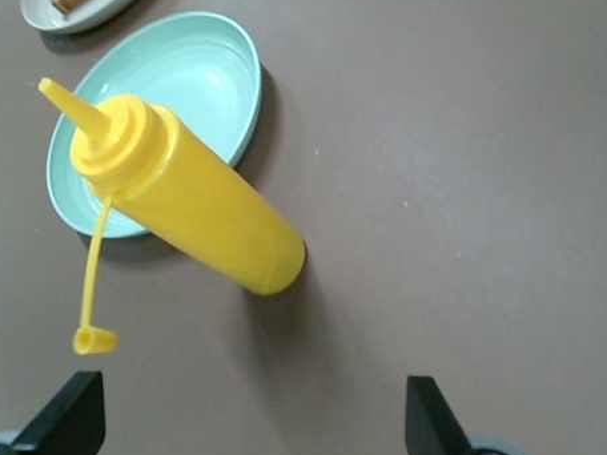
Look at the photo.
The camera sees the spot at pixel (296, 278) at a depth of 311 mm.
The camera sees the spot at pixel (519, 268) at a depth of 262 mm.
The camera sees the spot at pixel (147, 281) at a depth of 356 mm.
